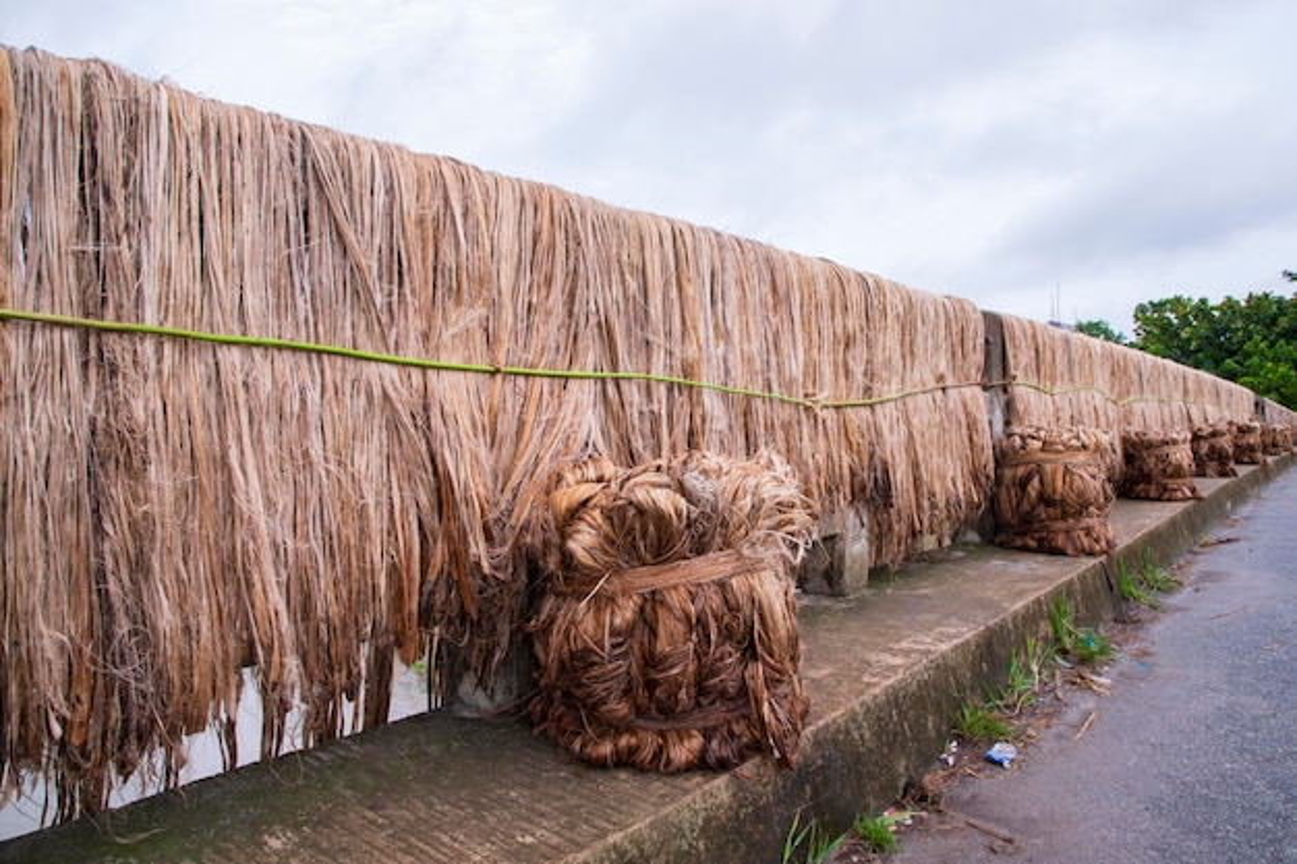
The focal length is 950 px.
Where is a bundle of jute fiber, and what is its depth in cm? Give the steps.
Position in the image: (674, 614)
Edge pixels: (653, 767), (695, 452)
Size in the image = sqrt((695 - 653)^2 + (767 - 452)^2) = 318 px
True size: about 50.0 cm
Depth = focal length * true size / size in the image = 950 * 50.0 / 318 = 149.4 cm
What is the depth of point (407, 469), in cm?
157.5
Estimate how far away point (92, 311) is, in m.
1.271
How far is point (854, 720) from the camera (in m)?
1.717
